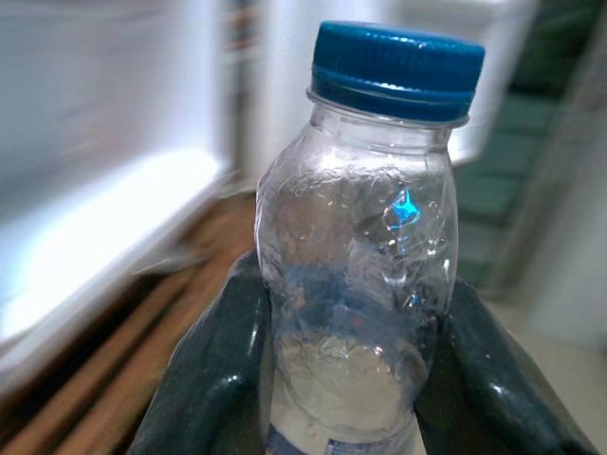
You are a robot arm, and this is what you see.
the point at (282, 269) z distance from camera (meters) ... 0.075
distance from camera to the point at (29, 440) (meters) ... 0.238
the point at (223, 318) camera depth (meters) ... 0.065
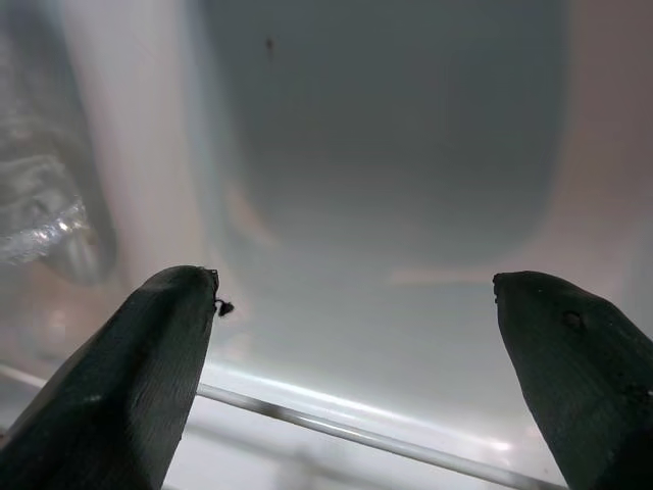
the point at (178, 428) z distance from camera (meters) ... 0.080
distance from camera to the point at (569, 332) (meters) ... 0.070
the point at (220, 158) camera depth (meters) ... 0.188
